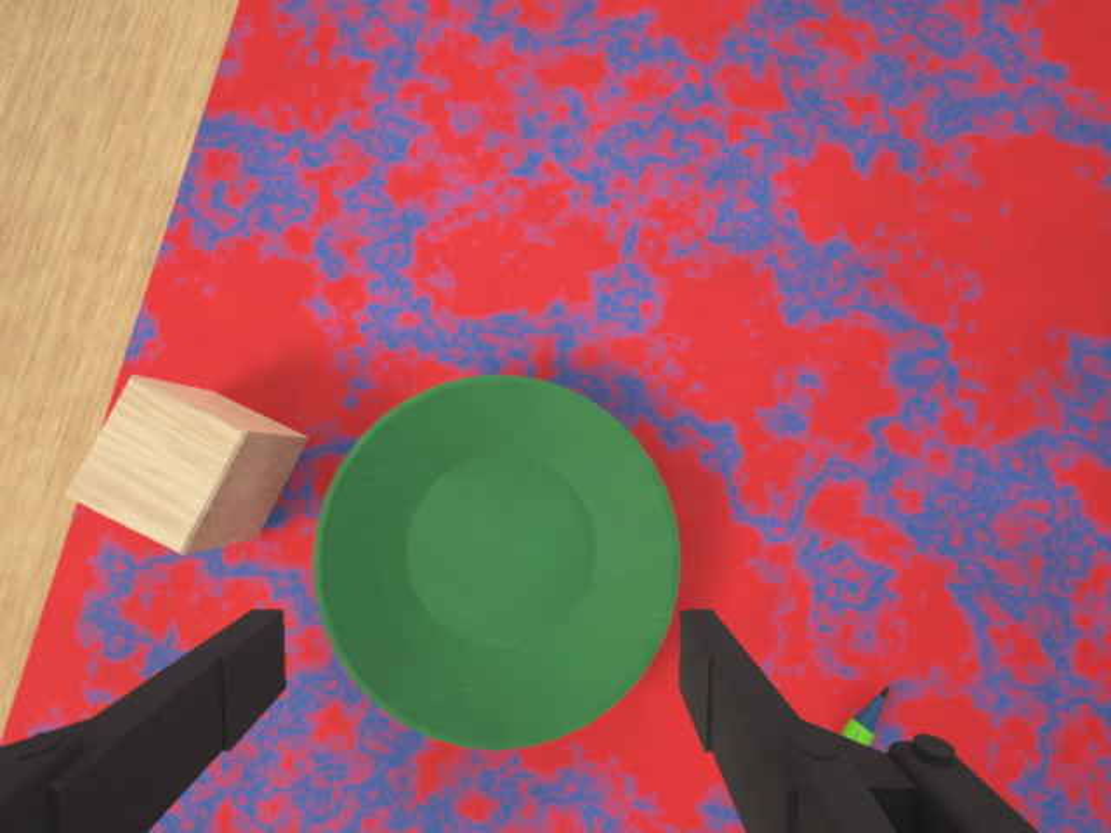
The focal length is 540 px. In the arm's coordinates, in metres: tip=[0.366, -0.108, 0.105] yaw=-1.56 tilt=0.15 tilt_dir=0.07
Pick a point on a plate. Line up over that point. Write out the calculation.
Plate: at (497, 563)
Where the gripper would land: (523, 554)
Gap right in the picture ≈ -0.012 m
Gap up in the picture ≈ -0.004 m
Picture right, in the arm's axes = (cos(yaw), sin(yaw)) = (cos(-1.56), sin(-1.56)) = (0.011, -1.000)
Picture up, in the arm's axes = (-sin(yaw), cos(yaw)) = (1.000, 0.011)
Move = gap right · picture right + gap up · picture up = -0.012 · (0.011, -1.000) + (-0.004) · (1.000, 0.011) = (-0.004, 0.012) m
Target = tip + move = (0.366, -0.108) + (-0.004, 0.012) = (0.362, -0.096) m
Distance to move = √((-0.004)² + 0.012²) = 0.013 m
Lined up already (within 0.02 m)? 0.013 < 0.02, so yes
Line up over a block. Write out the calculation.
Block: at (186, 465)
Where the gripper would land: (523, 554)
Gap right in the picture ≈ -0.126 m
Gap up in the picture ≈ 0.040 m
Picture right, in the arm's axes = (cos(yaw), sin(yaw)) = (cos(-1.56), sin(-1.56)) = (0.011, -1.000)
Picture up, in the arm's axes = (-sin(yaw), cos(yaw)) = (1.000, 0.011)
Move = gap right · picture right + gap up · picture up = -0.126 · (0.011, -1.000) + 0.040 · (1.000, 0.011) = (0.039, 0.126) m
Target = tip + move = (0.366, -0.108) + (0.039, 0.126) = (0.405, 0.018) m
Distance to move = √(0.039² + 0.126²) = 0.132 m
Lined up already (within 0.02 m)? 0.132 ≥ 0.02, so no
